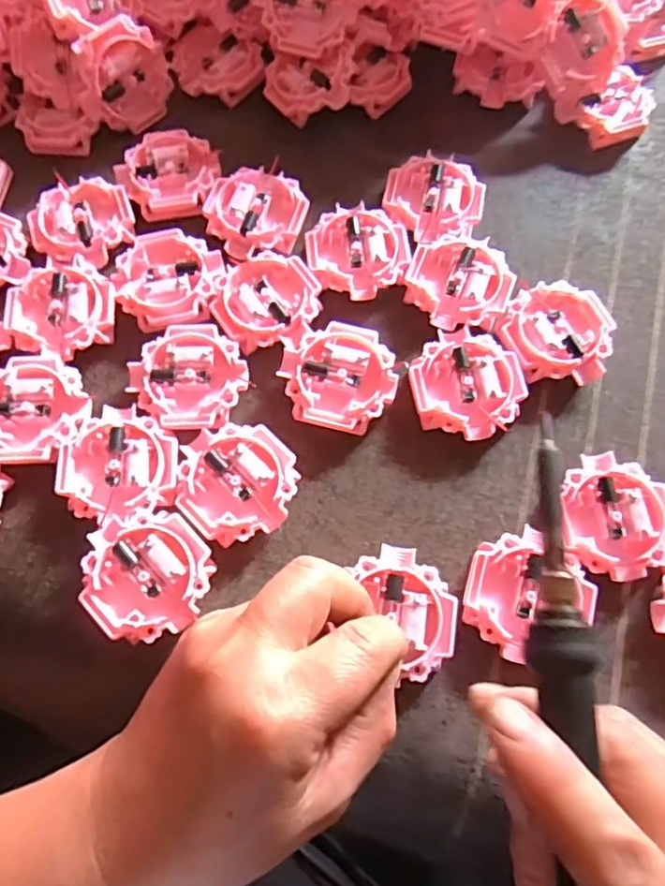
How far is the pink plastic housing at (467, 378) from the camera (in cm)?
29.2
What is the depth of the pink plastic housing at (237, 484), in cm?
27.5
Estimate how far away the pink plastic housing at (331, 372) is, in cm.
29.2
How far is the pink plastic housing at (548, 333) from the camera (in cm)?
30.1
